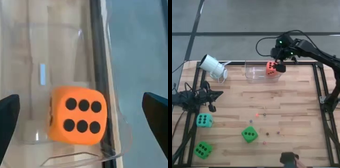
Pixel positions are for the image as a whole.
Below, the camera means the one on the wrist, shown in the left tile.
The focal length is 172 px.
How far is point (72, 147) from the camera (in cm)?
31.1
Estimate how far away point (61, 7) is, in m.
0.367
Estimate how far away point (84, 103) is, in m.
0.245
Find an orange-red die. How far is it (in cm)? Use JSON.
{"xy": [76, 119], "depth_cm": 23.7}
